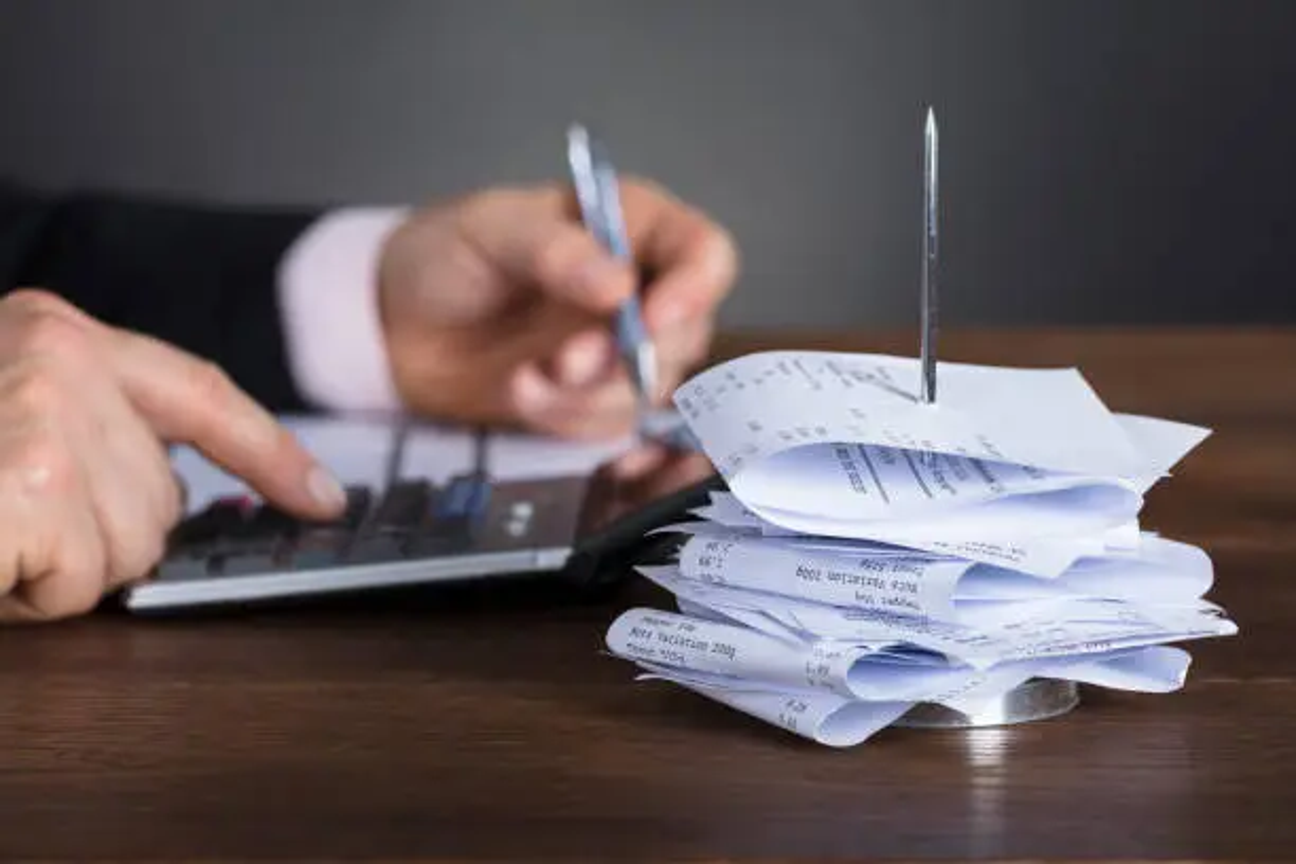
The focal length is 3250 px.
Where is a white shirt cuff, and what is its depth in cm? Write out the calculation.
Location: (339, 312)
Edge pixels: (337, 210), (339, 411)
Size in pixels = √((339 − 337)² + (411 − 210)²) = 201 px
Real size ≈ 7.2 cm
Depth = focal length × real size / size in pixels = 3250 × 7.2 / 201 = 116.4 cm
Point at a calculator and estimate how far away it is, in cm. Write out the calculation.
Location: (422, 536)
Edge pixels: (121, 596), (718, 486)
Size in pixels = √((718 − 121)² + (596 − 486)²) = 607 px
Real size ≈ 14.7 cm
Depth = focal length × real size / size in pixels = 3250 × 14.7 / 607 = 78.7 cm
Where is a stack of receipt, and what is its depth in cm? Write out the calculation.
Location: (915, 543)
Edge pixels: (640, 568), (1199, 551)
Size in pixels = √((1199 − 640)² + (568 − 551)²) = 559 px
Real size ≈ 11.4 cm
Depth = focal length × real size / size in pixels = 3250 × 11.4 / 559 = 66.3 cm
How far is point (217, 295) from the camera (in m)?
1.188
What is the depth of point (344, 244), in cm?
117.9
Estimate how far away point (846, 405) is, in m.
0.672
